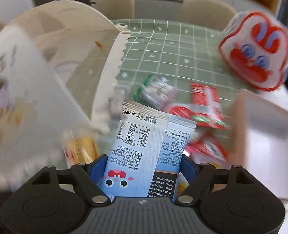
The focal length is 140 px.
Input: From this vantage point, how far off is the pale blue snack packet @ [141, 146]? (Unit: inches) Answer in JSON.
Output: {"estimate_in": 5.1}
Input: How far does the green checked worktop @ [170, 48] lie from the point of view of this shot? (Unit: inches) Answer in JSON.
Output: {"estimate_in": 16.2}
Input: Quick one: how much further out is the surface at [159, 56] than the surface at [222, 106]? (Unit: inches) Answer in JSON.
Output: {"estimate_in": 3.7}
